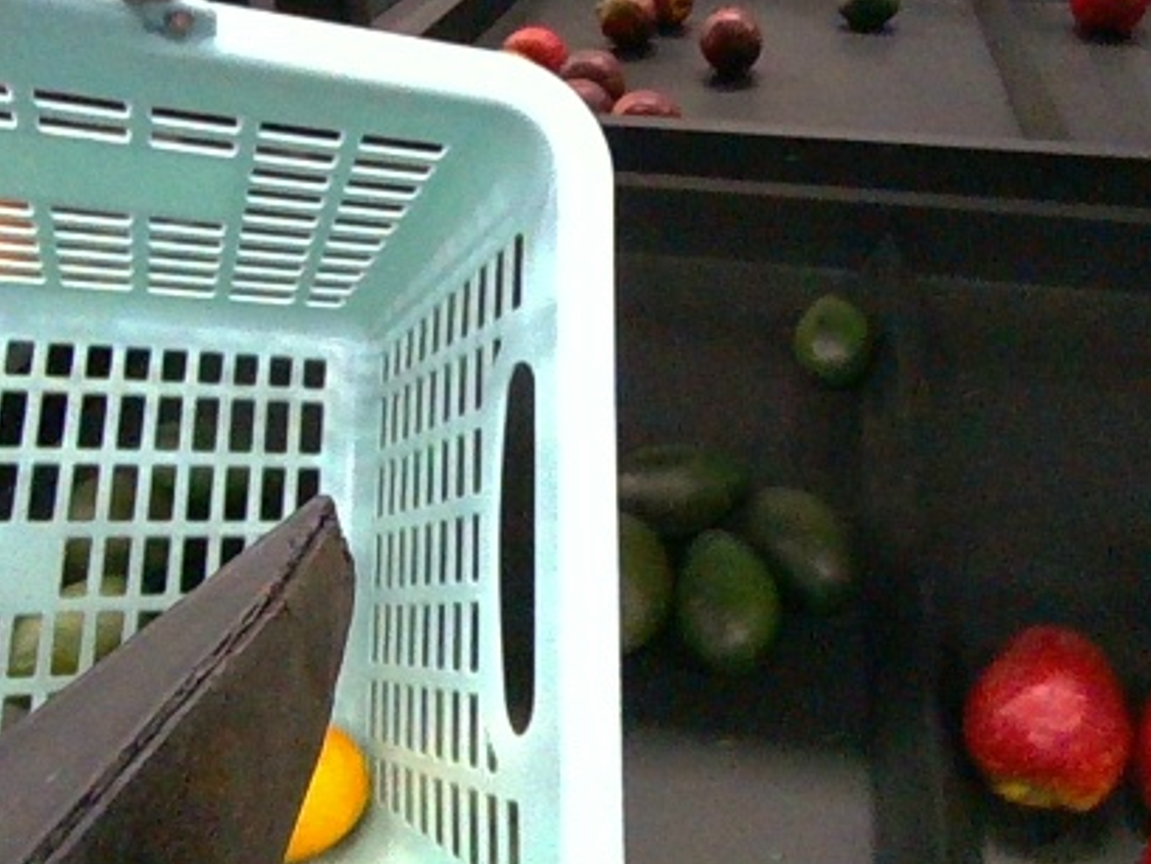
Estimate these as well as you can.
<question>Before the grasp: does the dark green egg-shaped avocados fit within a 11 centimetres grip aperture?</question>
<answer>yes</answer>
<question>Find the distance between the dark green egg-shaped avocados and the camera. Give it in centimetres.</question>
<answer>62.8 centimetres</answer>
